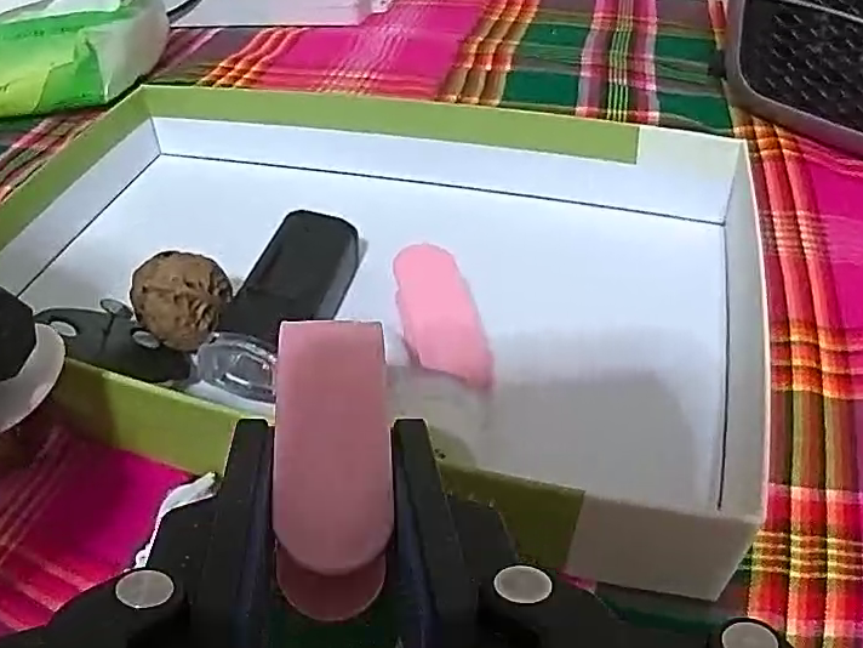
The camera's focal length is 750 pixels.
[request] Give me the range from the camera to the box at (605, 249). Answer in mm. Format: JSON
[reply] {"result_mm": 239}
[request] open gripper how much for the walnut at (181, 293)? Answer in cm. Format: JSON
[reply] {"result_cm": 2.8}
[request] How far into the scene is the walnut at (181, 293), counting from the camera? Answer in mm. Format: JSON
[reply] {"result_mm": 208}
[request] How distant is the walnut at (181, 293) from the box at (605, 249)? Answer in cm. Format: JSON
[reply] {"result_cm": 13.9}
